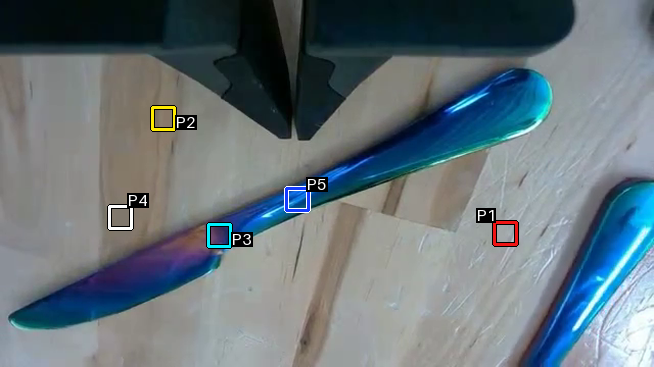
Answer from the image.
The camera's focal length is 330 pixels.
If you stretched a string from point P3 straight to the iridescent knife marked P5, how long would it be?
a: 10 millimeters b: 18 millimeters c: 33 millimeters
c

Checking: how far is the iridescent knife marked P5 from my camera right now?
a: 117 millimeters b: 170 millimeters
a

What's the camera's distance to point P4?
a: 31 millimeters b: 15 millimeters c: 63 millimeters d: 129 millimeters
d

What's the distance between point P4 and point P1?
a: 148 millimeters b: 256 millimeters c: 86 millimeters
a

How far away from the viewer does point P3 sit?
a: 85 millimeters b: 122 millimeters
b

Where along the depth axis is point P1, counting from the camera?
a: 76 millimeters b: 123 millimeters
b

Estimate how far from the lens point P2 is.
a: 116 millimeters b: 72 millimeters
a

